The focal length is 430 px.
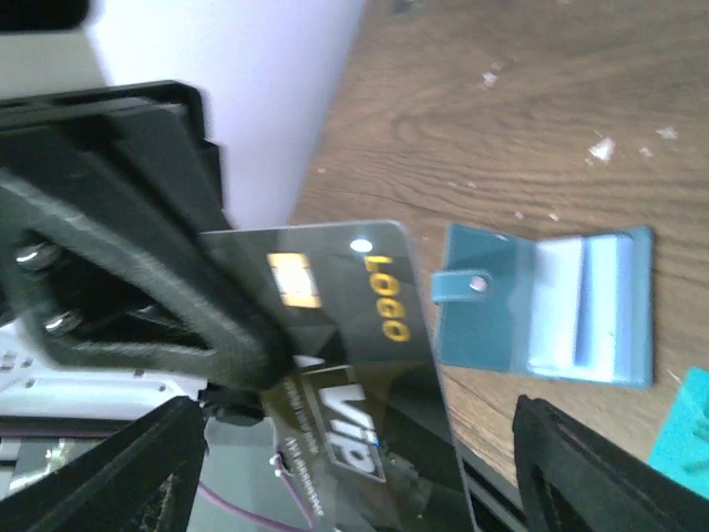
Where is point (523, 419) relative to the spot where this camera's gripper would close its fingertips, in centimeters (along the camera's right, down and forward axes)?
(3.7, 0.0, 0.0)

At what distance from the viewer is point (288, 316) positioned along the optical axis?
0.092m

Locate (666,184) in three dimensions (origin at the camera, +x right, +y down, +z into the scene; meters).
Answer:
(0.207, -0.054, 0.282)

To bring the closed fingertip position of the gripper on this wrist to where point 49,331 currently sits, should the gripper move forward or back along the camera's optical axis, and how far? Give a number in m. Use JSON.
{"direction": "forward", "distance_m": 0.018}

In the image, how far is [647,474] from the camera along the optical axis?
0.061 meters

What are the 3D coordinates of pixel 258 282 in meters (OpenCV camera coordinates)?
(-0.020, 0.003, 0.092)

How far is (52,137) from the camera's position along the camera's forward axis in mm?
96

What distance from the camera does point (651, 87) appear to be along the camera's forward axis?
12.00 inches

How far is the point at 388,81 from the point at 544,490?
1.951 feet

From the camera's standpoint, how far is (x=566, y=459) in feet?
0.245

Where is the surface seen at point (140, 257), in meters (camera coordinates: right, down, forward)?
(-0.044, -0.002, 0.089)

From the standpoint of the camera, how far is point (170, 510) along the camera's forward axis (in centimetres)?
8.3

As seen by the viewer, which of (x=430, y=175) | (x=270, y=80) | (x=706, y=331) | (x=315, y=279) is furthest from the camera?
(x=270, y=80)

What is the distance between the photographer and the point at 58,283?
0.110 m

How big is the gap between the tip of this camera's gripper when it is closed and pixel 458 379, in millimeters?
307

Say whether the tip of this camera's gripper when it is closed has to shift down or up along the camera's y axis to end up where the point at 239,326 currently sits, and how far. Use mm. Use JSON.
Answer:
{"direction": "up", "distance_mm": 22}

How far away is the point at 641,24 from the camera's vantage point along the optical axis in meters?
0.322

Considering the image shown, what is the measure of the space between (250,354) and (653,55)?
1.200 feet

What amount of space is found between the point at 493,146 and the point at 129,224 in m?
0.384

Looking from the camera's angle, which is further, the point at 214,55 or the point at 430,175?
the point at 214,55

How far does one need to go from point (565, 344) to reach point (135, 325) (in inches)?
10.65

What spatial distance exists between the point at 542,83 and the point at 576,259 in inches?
7.13

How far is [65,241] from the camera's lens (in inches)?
3.68

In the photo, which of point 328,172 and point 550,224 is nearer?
point 550,224

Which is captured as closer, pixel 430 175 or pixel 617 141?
pixel 617 141

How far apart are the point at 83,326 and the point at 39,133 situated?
0.168 feet

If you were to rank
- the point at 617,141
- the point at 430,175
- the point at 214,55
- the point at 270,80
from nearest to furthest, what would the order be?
1. the point at 617,141
2. the point at 430,175
3. the point at 214,55
4. the point at 270,80
